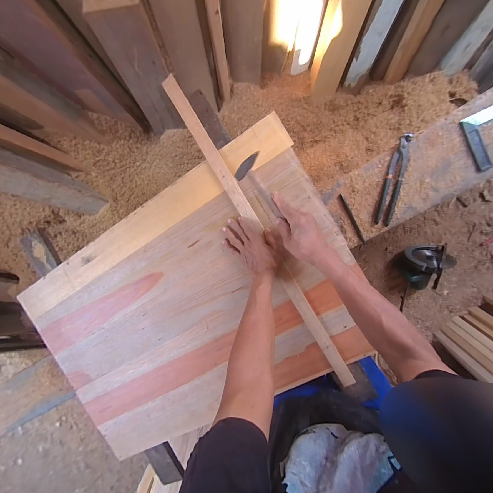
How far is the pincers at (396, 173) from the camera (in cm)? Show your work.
Edge pixels: (409, 133), (383, 225)
Real size: about 24.0 cm
Size in the image = sqrt((409 - 383)^2 + (225 - 133)^2) = 96 px
Focal length: about 210 px
Depth = focal length * real size / size in the image = 210 * 24.0 / 96 = 52.5 cm
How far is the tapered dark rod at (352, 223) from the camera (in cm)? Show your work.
Edge pixels: (339, 194), (365, 245)
Real size: about 15.3 cm
Size in the image = sqrt((365 - 339)^2 + (245 - 194)^2) = 57 px
Depth = focal length * real size / size in the image = 210 * 15.3 / 57 = 56.4 cm
